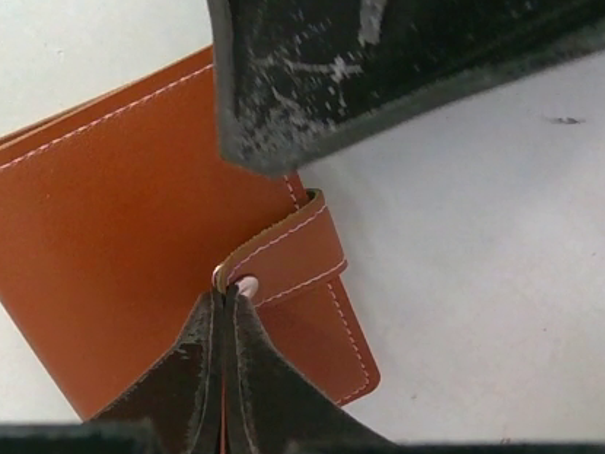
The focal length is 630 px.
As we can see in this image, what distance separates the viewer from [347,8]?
8.4cm

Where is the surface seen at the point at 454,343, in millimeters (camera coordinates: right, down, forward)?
(47, 37, 206)

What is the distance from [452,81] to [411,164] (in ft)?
0.31

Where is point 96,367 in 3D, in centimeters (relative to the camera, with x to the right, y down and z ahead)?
(-5.2, 3.5, 15.3)

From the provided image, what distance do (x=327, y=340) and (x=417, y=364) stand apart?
5.0cm

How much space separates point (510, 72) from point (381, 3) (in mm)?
18

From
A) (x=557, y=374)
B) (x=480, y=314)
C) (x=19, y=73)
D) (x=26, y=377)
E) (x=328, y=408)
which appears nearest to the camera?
(x=328, y=408)

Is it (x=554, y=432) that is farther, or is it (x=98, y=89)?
(x=554, y=432)

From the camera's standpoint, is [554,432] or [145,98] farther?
[554,432]

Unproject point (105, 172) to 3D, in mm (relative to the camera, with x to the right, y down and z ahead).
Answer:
(-43, -12, 134)

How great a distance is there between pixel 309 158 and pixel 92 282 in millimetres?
68

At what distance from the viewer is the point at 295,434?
0.07m

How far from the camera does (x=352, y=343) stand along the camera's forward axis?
6.70 inches

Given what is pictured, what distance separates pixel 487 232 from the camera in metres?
0.19

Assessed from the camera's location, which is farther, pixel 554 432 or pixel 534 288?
pixel 554 432

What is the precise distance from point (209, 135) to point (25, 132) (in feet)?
0.14

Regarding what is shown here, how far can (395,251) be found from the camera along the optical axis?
186mm

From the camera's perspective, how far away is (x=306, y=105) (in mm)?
97

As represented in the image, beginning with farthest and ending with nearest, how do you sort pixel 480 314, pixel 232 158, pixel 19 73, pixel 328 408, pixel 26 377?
pixel 480 314, pixel 26 377, pixel 19 73, pixel 232 158, pixel 328 408

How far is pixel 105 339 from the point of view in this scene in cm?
15.1

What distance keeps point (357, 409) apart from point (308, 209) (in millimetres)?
84

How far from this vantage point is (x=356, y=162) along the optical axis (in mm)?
171

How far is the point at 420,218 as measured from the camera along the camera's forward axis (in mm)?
184
